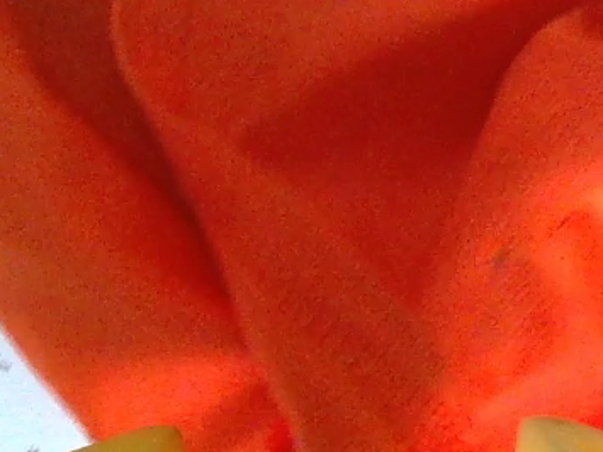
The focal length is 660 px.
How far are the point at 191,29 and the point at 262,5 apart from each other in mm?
17

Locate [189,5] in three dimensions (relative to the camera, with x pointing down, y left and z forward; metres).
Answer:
(-0.049, 0.025, 0.148)

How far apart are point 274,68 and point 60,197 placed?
5.4cm

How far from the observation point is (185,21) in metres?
0.148

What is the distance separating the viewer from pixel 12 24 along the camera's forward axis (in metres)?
0.143

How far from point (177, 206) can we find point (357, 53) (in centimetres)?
5.4

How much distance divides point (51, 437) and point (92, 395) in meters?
0.036

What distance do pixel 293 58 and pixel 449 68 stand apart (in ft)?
0.122

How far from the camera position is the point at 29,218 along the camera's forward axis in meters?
0.136

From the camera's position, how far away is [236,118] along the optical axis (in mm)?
149

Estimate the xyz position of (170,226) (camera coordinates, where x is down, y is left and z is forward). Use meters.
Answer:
(0.000, 0.027, 0.142)

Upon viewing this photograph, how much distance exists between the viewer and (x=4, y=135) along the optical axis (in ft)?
0.453

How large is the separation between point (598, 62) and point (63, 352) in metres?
0.125

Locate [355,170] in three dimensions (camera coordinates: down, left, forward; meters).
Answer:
(-0.013, -0.013, 0.154)

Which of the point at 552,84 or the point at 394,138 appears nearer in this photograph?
the point at 552,84

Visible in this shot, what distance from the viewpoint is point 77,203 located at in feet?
0.450

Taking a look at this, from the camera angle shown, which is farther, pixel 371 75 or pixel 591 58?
pixel 371 75

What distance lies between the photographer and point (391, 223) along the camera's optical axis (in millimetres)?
152

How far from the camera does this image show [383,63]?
0.152 metres

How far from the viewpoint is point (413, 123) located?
0.508ft
